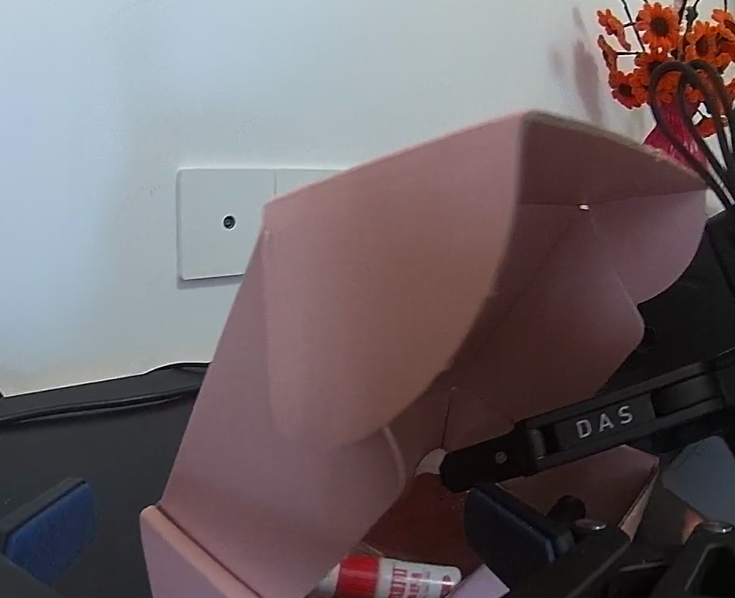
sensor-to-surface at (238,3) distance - 0.439 m.
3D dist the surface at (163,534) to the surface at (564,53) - 0.781 m.
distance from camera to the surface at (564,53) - 0.724 m.
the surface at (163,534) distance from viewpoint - 0.153 m.
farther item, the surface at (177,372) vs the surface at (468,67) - The surface at (468,67).
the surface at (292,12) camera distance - 0.471 m.
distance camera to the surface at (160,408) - 0.375 m.
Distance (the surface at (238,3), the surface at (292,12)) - 0.053 m.
